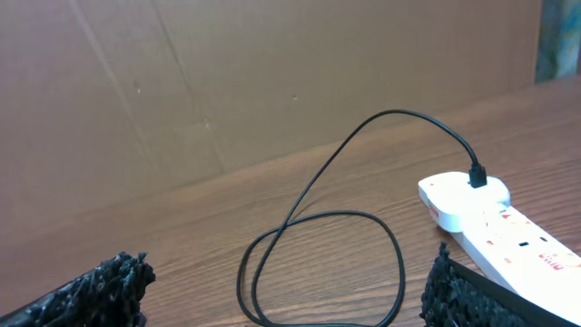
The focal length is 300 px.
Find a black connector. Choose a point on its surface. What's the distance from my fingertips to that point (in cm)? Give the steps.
Where the fingertips would meet: at (287, 270), depth ≈ 9.5 cm
Black connector: at (477, 172), depth ≈ 27.9 cm
Forward = object depth - fingertip depth = 27.9 - 9.5 = 18.4 cm
Right of the fingertips ≈ 18.1 cm
Down from the fingertips ≈ -2.5 cm
Total distance = √(forward² + right² + down²) = √(18.4² + 18.1² + (-2.5)²) = 25.9 cm
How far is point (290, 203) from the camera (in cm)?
47.3
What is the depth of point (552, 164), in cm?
37.1
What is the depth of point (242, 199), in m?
0.529
